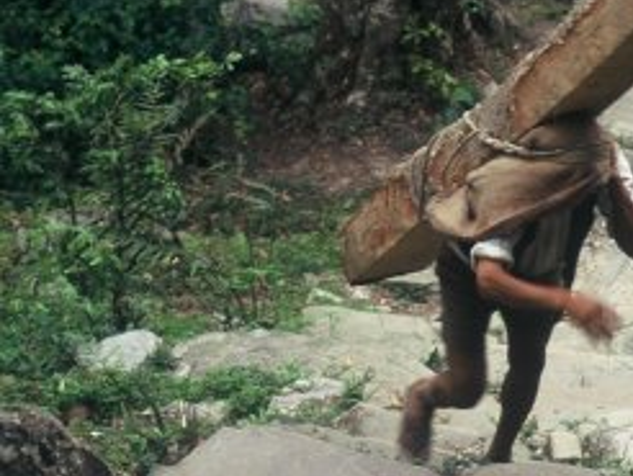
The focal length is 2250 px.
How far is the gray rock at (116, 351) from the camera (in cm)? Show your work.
Endpoints: (81, 365), (162, 341)
True size ≈ 37.6 cm
Size in pixels = √((162 - 81)² + (365 - 341)²) = 84 px
Distance from the camera = focal length · true size / size in pixels = 2250 · 37.6 / 84 = 1007.1 cm
